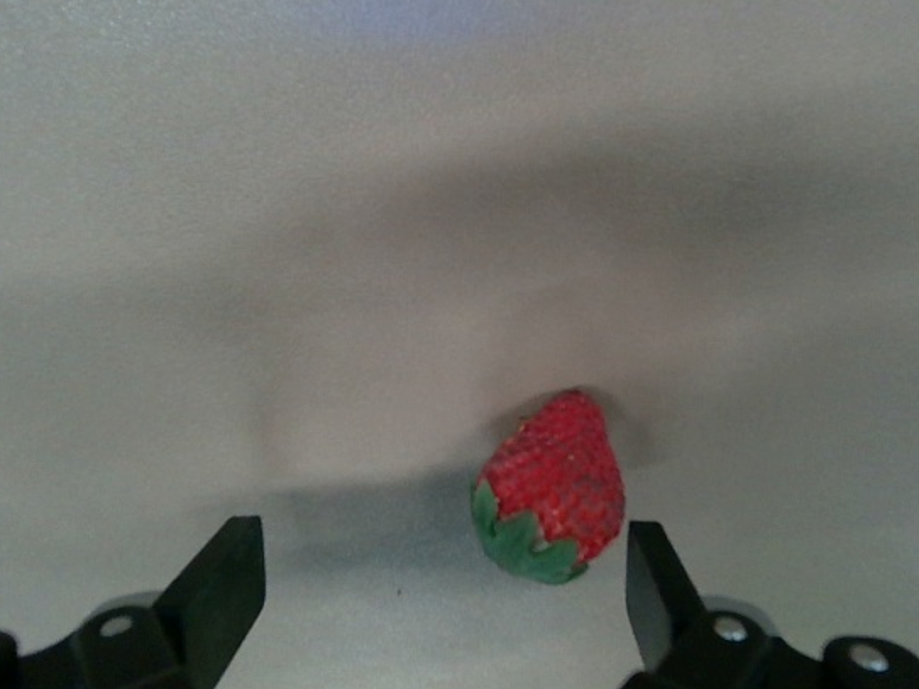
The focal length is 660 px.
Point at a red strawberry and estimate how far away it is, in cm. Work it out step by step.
Location: (549, 503)
Edges: (492, 558), (608, 442)
Apparent span = √((608 − 492)² + (558 − 442)²) = 164 px
True span ≈ 3.4 cm
Depth = focal length × true span ÷ apparent span = 660 × 3.4 ÷ 164 = 13.7 cm
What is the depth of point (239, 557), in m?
0.136
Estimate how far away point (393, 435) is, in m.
0.149
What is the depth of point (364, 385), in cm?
14.5
